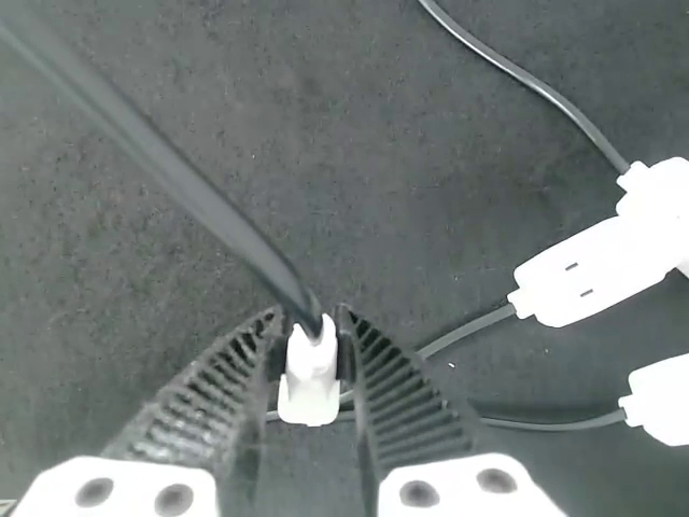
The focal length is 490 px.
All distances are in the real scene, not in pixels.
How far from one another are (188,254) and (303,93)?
9.1 cm

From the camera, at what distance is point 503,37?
0.212 m

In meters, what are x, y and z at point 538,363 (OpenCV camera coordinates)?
(0.085, 0.048, 0.208)

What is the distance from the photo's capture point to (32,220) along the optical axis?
0.238 m

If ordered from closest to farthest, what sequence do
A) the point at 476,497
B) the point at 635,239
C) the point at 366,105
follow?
the point at 476,497 → the point at 635,239 → the point at 366,105

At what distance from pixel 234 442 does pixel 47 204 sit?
20.3cm

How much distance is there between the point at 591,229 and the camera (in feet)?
0.656

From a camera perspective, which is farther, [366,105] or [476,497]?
[366,105]

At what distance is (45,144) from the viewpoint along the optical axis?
237mm

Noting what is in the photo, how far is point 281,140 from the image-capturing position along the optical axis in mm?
224

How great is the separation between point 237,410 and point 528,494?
0.165 ft

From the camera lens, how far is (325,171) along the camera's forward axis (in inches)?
8.69

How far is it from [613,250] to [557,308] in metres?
0.031

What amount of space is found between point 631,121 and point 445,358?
12.7 centimetres

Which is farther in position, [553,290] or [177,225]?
[177,225]

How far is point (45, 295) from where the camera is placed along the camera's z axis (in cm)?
23.6

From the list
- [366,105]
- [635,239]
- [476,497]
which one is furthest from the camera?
[366,105]

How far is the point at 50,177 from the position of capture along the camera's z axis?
237 millimetres

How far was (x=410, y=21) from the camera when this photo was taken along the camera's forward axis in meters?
0.218

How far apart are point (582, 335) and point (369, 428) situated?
0.503ft

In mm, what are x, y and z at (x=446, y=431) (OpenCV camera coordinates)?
(19, 32, 86)

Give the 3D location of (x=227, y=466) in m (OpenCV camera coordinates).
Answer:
(-0.018, 0.035, 0.079)
